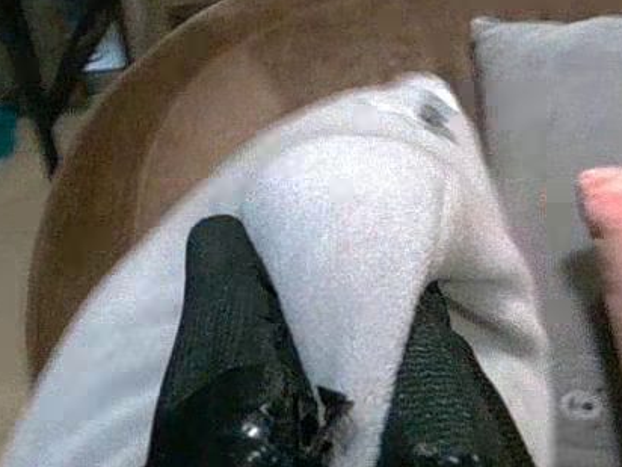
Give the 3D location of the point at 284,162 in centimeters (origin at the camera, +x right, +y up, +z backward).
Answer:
(-0.3, 0.9, -7.5)

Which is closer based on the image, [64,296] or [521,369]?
[521,369]

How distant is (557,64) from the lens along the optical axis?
0.540 meters

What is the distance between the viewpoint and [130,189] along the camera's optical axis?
1.511ft

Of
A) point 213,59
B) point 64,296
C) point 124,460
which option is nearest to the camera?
point 124,460

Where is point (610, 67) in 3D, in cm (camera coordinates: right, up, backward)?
(24.9, 13.9, -52.8)

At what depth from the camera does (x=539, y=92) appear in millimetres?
542

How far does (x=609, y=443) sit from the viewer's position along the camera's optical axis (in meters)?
0.493

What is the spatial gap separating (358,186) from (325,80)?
1.740 ft

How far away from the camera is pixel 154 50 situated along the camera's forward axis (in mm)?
570

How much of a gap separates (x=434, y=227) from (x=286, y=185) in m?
0.017

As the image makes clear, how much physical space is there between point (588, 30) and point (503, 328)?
515 millimetres

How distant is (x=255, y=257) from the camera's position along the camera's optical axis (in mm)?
69

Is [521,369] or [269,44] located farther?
[269,44]

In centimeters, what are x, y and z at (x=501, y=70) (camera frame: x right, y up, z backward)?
(17.2, 14.8, -56.5)

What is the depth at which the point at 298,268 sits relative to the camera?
0.213 ft

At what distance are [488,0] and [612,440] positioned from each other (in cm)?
40.7

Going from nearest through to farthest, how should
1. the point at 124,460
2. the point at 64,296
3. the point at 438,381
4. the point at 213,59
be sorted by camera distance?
the point at 438,381 < the point at 124,460 < the point at 64,296 < the point at 213,59

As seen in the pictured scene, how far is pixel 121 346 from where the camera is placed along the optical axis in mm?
119

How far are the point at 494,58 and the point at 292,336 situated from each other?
56.3 cm

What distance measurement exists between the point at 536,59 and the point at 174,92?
318mm

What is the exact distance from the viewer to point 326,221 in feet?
0.216

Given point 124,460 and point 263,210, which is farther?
point 124,460
